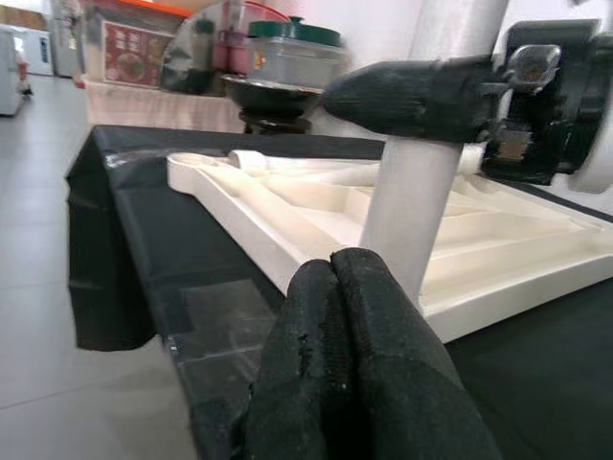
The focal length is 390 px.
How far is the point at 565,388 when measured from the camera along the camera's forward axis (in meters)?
0.240

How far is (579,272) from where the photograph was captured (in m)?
0.354

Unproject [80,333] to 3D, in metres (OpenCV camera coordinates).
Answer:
(-0.498, 0.230, 0.826)

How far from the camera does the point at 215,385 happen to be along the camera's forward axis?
0.639 ft

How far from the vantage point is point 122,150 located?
51.7cm

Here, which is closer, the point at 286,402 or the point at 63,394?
the point at 286,402

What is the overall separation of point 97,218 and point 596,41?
0.738 metres

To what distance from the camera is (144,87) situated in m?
1.149

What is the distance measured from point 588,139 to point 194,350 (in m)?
0.209

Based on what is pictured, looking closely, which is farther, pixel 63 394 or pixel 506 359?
pixel 63 394

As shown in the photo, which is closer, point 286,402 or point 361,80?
point 286,402

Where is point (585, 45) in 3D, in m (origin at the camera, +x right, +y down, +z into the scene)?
(0.094, -0.062, 0.132)

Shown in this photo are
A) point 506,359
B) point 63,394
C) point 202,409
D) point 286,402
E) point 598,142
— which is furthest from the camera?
point 63,394

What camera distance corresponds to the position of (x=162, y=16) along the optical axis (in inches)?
44.01

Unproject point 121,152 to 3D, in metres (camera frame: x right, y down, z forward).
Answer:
(-0.252, -0.098, 0.508)

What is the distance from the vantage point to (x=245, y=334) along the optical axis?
0.764 feet

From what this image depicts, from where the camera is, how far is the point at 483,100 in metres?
0.146

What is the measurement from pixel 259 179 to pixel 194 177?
0.068 metres

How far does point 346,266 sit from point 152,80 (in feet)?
4.132

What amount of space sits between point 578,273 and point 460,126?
0.285 meters

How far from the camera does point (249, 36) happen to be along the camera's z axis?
3.719ft

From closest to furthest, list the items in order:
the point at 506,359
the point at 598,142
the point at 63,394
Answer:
the point at 598,142
the point at 506,359
the point at 63,394
